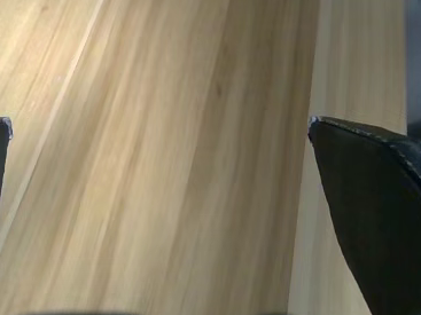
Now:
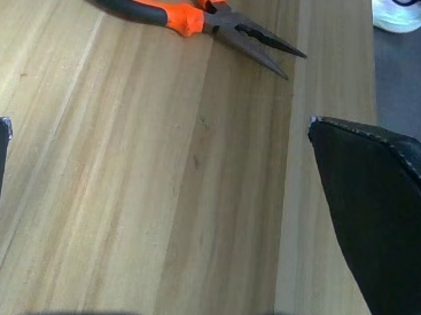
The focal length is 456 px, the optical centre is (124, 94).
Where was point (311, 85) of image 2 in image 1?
[337, 17]
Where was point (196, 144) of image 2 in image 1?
[219, 74]
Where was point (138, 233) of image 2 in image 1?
[160, 158]
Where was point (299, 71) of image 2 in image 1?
[325, 3]
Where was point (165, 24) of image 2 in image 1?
out of view
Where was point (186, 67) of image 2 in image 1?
out of view
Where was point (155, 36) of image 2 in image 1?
out of view
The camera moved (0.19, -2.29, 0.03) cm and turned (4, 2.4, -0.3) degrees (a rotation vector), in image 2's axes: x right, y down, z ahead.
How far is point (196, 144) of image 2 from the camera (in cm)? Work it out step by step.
Same point in image 1: (219, 74)
Lens distortion: small
Corrected for the turn = (219, 74) rotated by (-4, -2.4, 0.3) degrees = (199, 106)
Parallax in y = 106 - 144 = -38 px
Pixels from centre = 106 - 94 = 12 px
Depth = (focal length * move down - pixels from centre * move ahead) / parallax = (456 * (-2.29) - 12 * 0.03) / (-38) = (-1044.24 - 0.36) / (-38) = -1044.6 / (-38) = 27.5 cm
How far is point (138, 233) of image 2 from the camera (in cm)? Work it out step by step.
Same point in image 1: (160, 158)
Lens distortion: small
Corrected for the turn = (160, 158) rotated by (-4, -2.4, 0.3) degrees = (141, 191)
Parallax in y = 191 - 233 = -42 px
Pixels from centre = 191 - 94 = 97 px
Depth = (focal length * move down - pixels from centre * move ahead) / parallax = (456 * (-2.29) - 97 * 0.03) / (-42) = (-1044.24 - 2.91) / (-42) = -1047.15 / (-42) = 24.9 cm
